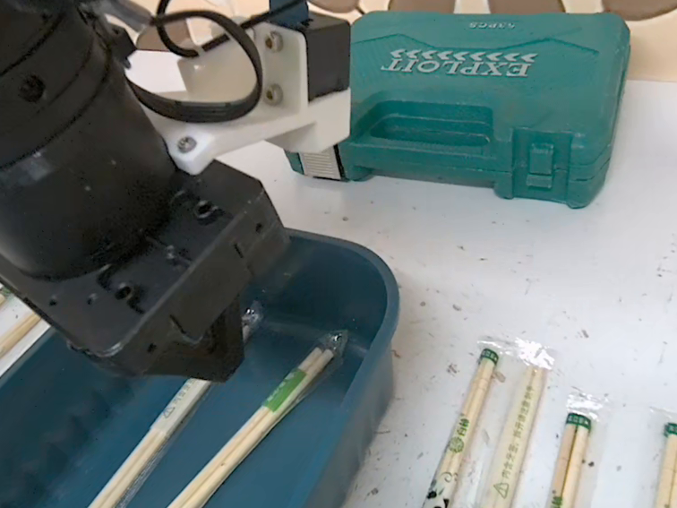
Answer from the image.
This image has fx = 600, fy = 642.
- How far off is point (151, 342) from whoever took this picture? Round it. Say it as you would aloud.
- Nineteen centimetres.
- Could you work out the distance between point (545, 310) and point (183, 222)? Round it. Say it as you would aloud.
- Twenty-three centimetres.
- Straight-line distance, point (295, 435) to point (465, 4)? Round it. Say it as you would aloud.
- Forty-four centimetres.
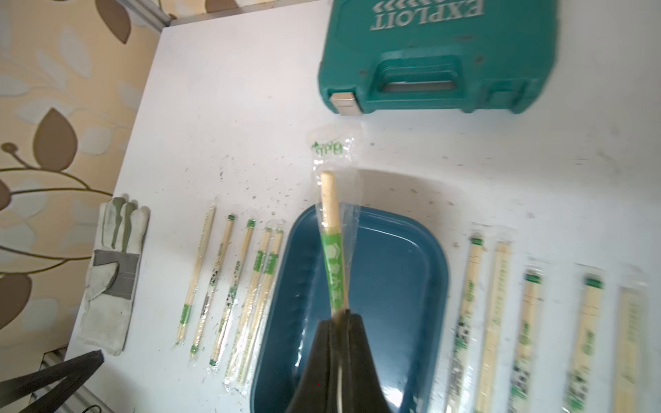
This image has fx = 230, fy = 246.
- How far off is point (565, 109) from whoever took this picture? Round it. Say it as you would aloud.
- Twenty-four centimetres.
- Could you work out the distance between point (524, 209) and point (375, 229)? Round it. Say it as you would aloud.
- Fifteen centimetres.
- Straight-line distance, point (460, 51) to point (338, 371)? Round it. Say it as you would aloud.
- Twenty-eight centimetres.
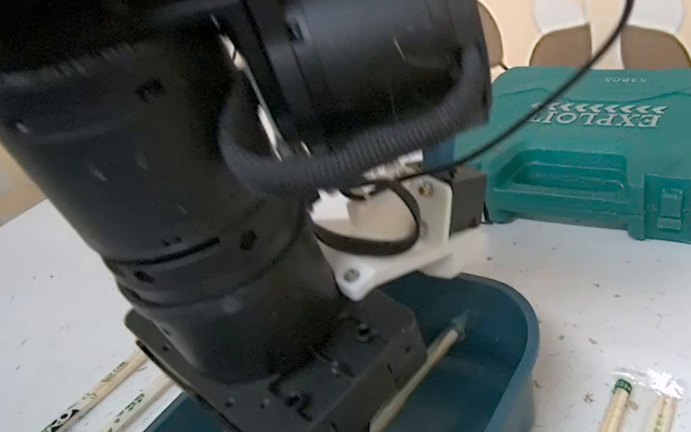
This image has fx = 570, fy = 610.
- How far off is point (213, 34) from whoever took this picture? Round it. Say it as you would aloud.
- Sixteen centimetres.
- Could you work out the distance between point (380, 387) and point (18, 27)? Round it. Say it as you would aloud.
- Thirteen centimetres.
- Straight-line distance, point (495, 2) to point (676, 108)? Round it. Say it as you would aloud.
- Twenty-five centimetres.
